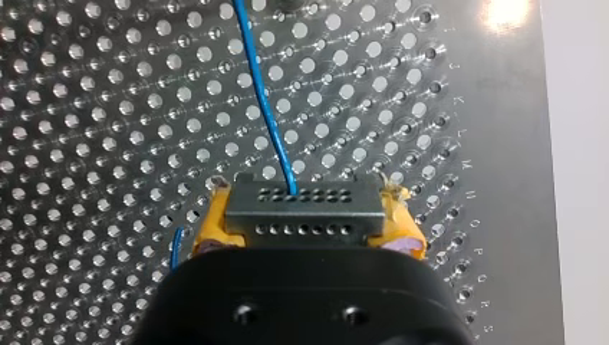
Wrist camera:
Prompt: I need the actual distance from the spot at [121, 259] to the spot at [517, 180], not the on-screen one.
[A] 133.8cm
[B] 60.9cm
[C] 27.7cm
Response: C

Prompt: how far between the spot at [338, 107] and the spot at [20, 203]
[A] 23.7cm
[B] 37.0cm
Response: A

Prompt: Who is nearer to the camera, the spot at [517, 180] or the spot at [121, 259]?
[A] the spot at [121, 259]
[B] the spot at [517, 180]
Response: B

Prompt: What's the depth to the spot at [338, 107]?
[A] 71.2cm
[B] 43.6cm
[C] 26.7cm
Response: C

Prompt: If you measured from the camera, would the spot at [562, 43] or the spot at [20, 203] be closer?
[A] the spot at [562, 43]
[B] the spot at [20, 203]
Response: A

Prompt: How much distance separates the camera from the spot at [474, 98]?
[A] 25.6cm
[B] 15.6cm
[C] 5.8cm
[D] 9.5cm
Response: A

